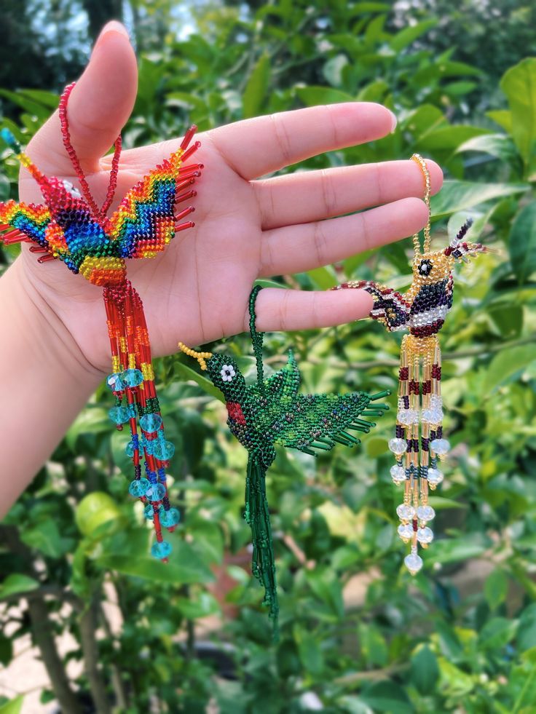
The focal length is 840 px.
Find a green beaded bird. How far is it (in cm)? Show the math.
Location: (277, 426)
Edge pixels: (257, 286), (274, 638)
Size in the image = √((274 − 257)² + (638 − 286)²) = 352 px
Real size ≈ 14.8 cm
Depth = focal length × real size ÷ size in the image = 840 × 14.8 ÷ 352 = 35.3 cm
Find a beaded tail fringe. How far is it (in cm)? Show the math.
Location: (138, 409)
Edge pixels: (119, 287), (164, 560)
Size in the image = √((164 − 119)² + (560 − 287)²) = 277 px
Real size ≈ 11.7 cm
Depth = focal length × real size ÷ size in the image = 840 × 11.7 ÷ 277 = 35.5 cm
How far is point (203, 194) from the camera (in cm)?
36.2
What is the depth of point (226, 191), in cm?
36.4
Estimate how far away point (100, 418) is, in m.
0.456
